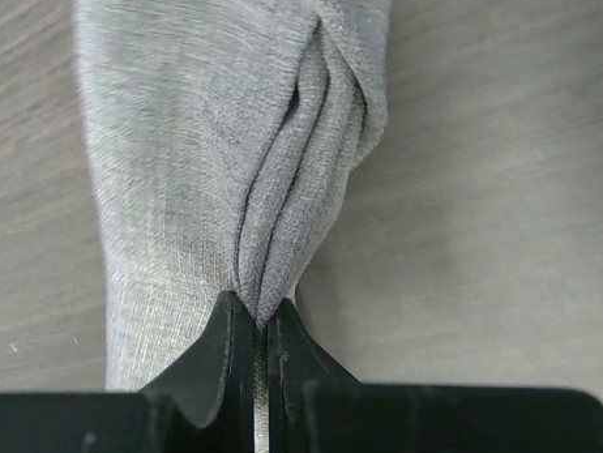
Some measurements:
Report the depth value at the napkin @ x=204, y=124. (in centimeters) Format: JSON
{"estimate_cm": 14.3}
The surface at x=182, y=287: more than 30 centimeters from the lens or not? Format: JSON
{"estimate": false}
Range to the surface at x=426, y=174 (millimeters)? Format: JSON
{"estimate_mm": 147}
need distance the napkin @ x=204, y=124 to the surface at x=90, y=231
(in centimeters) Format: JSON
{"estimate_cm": 6.8}
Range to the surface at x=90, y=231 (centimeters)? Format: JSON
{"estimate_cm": 17.9}
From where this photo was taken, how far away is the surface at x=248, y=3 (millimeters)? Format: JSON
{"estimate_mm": 132}
